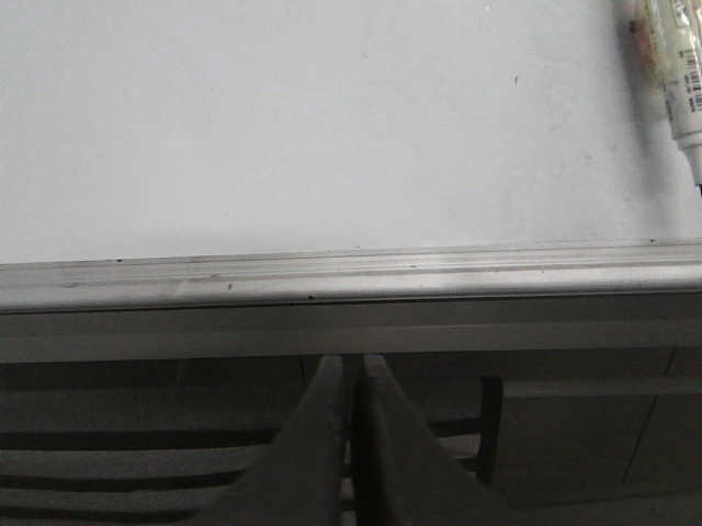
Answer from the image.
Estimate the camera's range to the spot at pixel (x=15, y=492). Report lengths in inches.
Around 14.2 in.
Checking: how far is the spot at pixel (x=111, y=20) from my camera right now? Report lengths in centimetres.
23.6 cm from the camera.
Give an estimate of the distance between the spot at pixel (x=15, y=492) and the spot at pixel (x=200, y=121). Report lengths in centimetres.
29.8 cm
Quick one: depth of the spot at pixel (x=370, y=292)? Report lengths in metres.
0.220 m from the camera.
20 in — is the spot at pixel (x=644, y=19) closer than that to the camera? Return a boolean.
true
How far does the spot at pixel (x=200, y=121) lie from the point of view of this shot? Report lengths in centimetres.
Around 23.1 cm.
